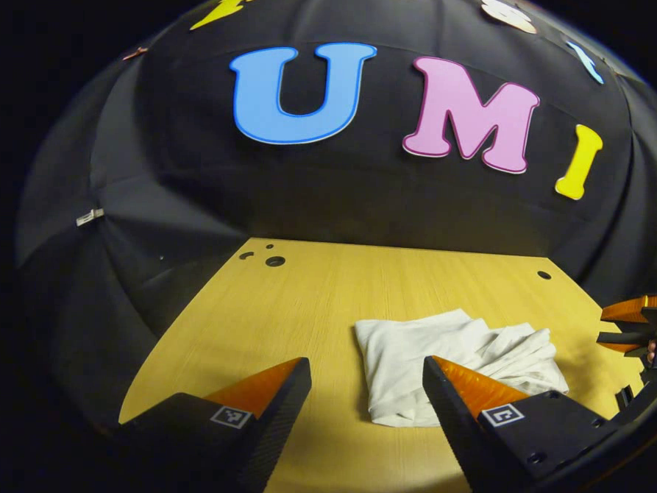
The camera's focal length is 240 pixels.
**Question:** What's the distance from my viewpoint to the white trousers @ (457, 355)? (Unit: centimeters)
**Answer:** 30.3

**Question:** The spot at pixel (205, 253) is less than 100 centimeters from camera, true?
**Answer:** yes

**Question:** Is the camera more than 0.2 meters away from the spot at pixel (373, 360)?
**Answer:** yes

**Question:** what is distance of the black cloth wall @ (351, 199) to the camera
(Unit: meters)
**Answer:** 0.620

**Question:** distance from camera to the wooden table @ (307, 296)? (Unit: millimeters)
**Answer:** 522

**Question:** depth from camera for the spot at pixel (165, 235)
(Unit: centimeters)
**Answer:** 69.3

